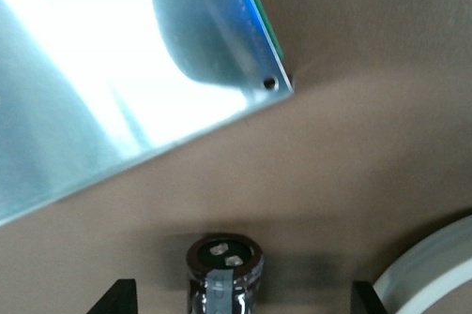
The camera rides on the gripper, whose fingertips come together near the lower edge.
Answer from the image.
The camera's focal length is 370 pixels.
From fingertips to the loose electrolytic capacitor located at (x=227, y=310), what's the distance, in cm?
Looks like 3.1cm.
